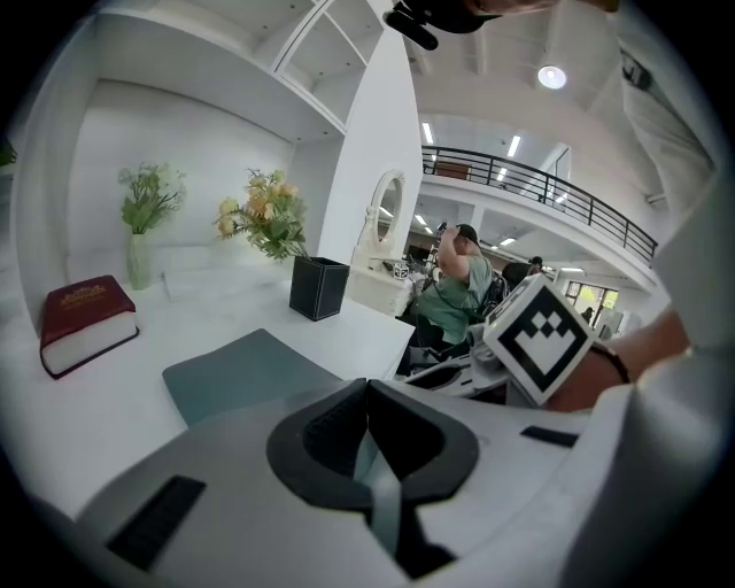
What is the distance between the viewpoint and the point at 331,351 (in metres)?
0.28

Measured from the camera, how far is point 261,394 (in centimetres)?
15.0

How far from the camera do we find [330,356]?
0.27 m

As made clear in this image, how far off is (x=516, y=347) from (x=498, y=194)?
15.302 feet

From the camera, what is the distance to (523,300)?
9.5 centimetres

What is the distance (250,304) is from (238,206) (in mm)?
202

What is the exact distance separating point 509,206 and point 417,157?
2893mm

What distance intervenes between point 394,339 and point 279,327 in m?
0.24

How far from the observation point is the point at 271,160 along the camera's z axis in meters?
0.49

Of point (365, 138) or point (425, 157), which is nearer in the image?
point (365, 138)

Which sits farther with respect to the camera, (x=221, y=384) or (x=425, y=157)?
(x=425, y=157)

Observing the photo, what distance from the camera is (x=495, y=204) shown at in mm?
3122

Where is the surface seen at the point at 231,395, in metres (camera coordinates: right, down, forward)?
(-0.137, 0.103, 0.134)

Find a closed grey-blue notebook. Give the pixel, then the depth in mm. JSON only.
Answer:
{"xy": [246, 369], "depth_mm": 172}

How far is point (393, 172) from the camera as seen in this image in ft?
4.06

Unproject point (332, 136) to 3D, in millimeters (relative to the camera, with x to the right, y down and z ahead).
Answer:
(-114, -517, 445)

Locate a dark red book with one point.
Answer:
(83,315)

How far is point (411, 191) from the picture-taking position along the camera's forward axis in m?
1.86

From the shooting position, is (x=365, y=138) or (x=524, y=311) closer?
(x=524, y=311)
